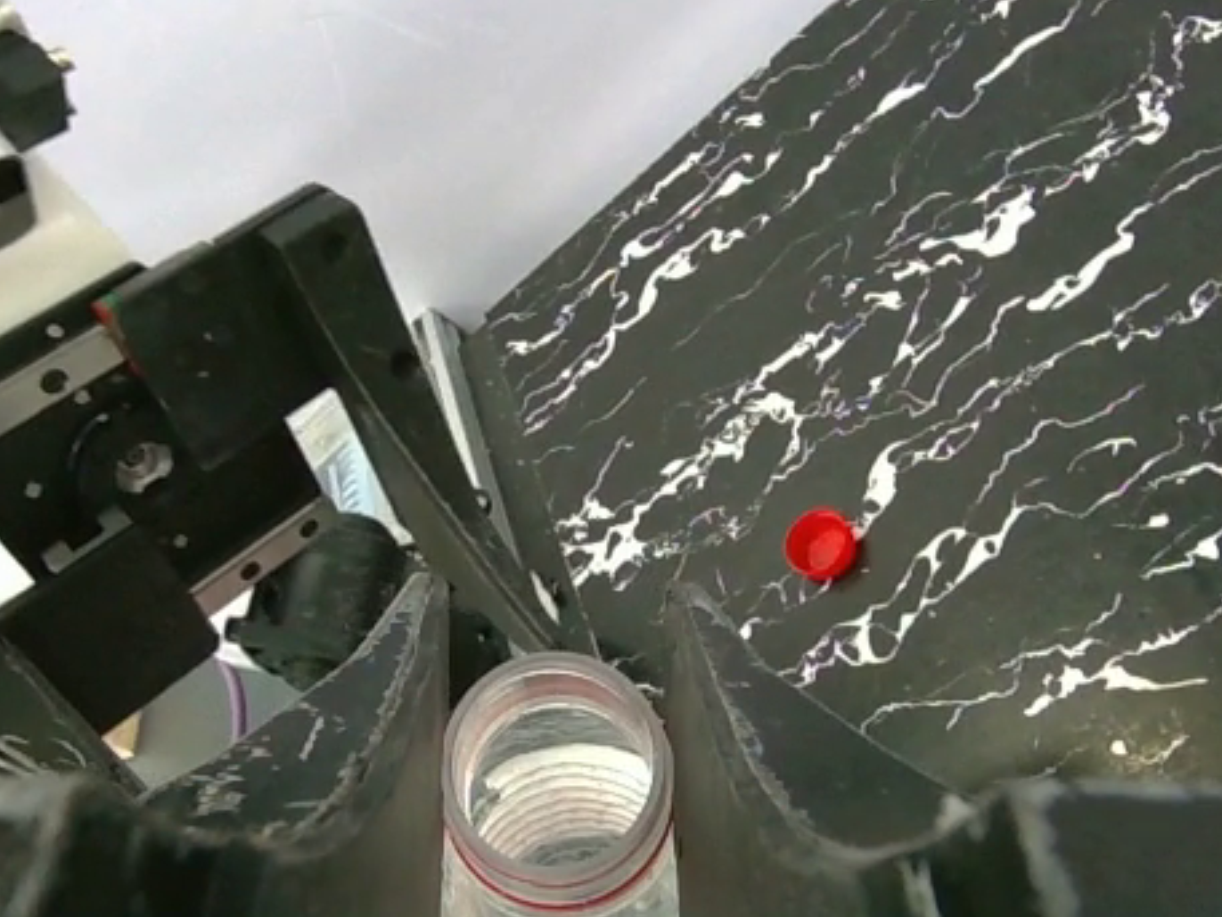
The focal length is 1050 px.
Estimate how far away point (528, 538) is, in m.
0.636
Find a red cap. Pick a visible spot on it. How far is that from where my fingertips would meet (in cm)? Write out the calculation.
Where the fingertips would meet: pixel (570, 610), depth: about 14.9 cm
Red cap: pixel (819, 541), depth: about 50.1 cm
Ahead = object depth - fingertip depth = 50.1 - 14.9 = 35.2 cm
Right of the fingertips: about 11.5 cm
Down from the fingertips: about 1.3 cm
Total distance = sqrt(ahead^2 + right^2 + down^2) = sqrt(35.2^2 + 11.5^2 + 1.3^2) = 37.1 cm
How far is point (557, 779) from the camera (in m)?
0.146
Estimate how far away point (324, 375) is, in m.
0.266
